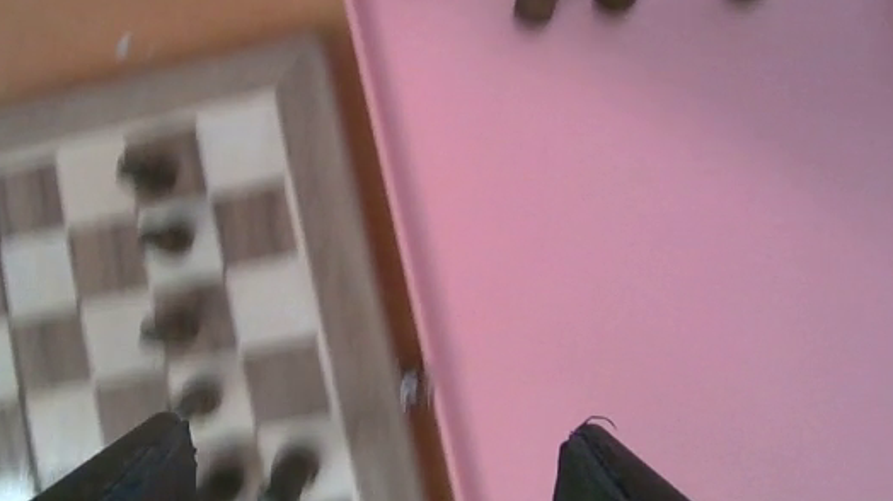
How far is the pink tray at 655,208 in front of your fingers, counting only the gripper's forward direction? 0.173 metres
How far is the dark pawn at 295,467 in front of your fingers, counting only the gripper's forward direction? 0.108 metres
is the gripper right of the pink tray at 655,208 no
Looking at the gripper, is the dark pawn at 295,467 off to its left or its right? left
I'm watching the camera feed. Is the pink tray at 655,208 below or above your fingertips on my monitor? above
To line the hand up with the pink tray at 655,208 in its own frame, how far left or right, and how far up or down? right 0.109 metres, down 0.040 metres
